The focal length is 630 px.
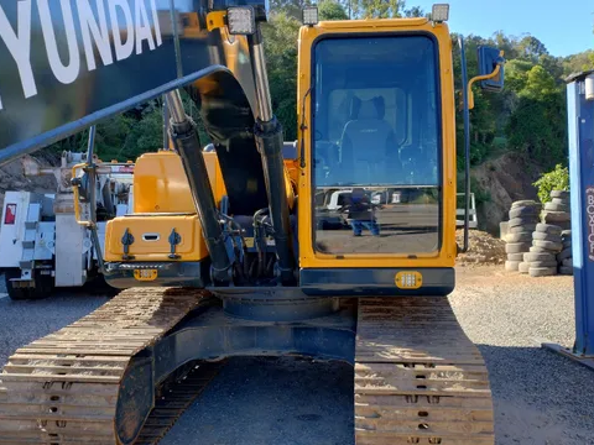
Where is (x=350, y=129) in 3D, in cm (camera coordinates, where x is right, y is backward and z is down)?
(37, -432, -64)

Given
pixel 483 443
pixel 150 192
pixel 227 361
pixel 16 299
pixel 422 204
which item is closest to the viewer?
pixel 483 443

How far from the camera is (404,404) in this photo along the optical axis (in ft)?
11.0

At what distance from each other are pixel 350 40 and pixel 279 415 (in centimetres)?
290

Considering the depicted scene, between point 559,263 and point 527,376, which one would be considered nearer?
point 527,376

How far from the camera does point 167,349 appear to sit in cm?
463

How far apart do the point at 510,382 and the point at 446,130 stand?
2.65 m

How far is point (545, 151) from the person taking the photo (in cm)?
4215

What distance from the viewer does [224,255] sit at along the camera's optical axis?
4733 millimetres

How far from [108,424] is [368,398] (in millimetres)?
1517

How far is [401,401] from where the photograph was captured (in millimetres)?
3384

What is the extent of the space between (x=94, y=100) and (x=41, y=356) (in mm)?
2479

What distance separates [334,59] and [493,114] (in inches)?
1721

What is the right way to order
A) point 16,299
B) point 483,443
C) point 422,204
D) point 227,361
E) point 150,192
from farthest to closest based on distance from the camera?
point 16,299 > point 227,361 > point 150,192 > point 422,204 > point 483,443

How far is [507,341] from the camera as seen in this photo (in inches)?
282

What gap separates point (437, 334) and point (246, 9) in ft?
7.51

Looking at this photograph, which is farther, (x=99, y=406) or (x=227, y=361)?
(x=227, y=361)

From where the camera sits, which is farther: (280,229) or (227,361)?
(227,361)

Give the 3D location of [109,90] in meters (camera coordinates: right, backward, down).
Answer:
(-0.60, -2.06, -0.42)

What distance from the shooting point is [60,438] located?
3718 millimetres

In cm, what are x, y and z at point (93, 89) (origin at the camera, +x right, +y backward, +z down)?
(-63, -197, -41)

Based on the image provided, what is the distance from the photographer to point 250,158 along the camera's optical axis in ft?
15.8

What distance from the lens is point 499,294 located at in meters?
10.8
